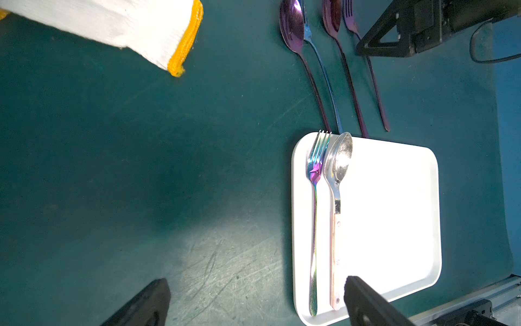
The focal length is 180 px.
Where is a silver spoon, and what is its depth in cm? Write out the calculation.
Pixel: (339, 156)
Opposite edges: (329, 297), (339, 136)
Apparent span = sqrt((339 - 329)^2 + (297 - 136)^2) = 161 px
Real span ≈ 19.3 cm
Depth = focal length * real span / apparent span = 180 * 19.3 / 161 = 21.6 cm
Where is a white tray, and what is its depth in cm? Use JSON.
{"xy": [389, 194], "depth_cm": 28.8}
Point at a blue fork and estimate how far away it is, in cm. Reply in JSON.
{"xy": [306, 26], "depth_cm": 24.2}
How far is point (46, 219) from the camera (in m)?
0.140
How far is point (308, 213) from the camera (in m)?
0.226
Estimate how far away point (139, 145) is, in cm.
16.5
